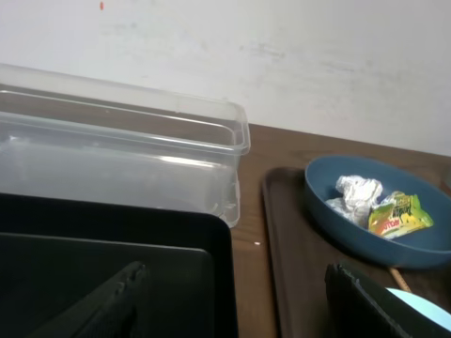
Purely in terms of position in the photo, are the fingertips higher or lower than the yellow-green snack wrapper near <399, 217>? lower
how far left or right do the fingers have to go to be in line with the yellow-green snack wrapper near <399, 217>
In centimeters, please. right by 20.8 centimeters
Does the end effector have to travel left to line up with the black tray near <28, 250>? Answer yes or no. yes
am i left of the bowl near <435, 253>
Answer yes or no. yes
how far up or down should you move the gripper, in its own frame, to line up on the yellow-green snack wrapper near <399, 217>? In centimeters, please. down by 15.3 centimeters
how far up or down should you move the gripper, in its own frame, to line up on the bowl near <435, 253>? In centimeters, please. down by 12.7 centimeters
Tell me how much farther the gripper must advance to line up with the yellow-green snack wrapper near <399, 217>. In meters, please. approximately 0.251 meters
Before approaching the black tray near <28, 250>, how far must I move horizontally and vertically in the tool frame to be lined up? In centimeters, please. left by 18.8 centimeters and down by 11.4 centimeters
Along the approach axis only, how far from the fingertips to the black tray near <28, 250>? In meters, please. approximately 0.143 meters
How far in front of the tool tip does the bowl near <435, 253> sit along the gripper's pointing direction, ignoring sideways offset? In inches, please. approximately 6.1 inches
